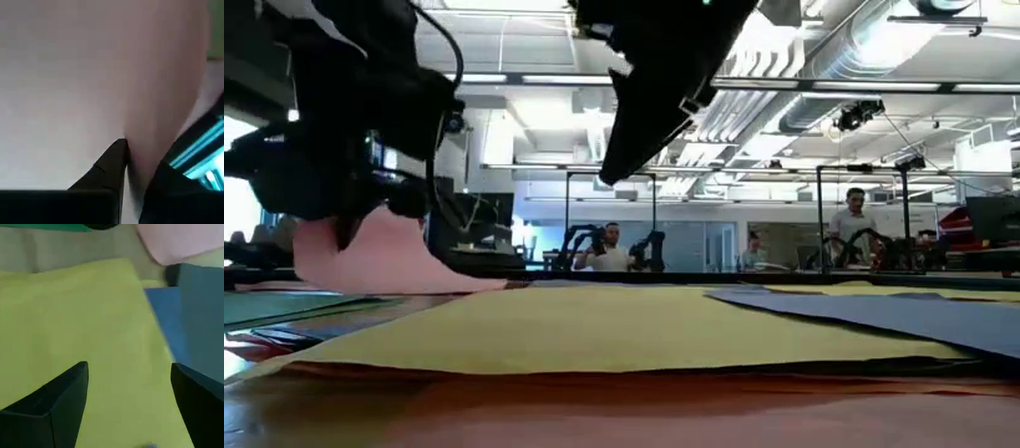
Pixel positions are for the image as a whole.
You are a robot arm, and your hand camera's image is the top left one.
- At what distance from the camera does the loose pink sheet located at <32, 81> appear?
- 5.4 inches.
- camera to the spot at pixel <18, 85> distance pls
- 5.4 inches.
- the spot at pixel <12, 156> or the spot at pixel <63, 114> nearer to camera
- The spot at pixel <63, 114>.
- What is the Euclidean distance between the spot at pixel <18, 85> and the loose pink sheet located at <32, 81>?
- 0.4 inches.
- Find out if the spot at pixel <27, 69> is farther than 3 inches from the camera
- Yes.
